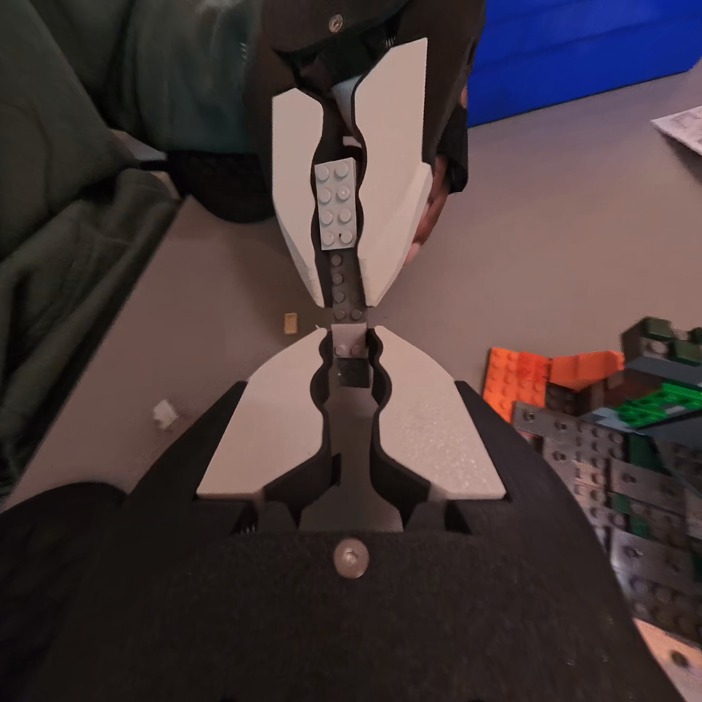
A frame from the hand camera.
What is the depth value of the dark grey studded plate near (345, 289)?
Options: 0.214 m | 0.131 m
0.131 m
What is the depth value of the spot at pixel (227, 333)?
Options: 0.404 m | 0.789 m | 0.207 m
0.207 m
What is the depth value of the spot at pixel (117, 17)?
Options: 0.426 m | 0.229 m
0.229 m
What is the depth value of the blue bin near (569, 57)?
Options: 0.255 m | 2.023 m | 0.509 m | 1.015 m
0.255 m
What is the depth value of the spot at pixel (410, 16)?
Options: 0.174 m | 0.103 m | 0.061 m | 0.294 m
0.103 m
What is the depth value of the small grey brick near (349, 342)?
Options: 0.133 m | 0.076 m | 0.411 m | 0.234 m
0.133 m
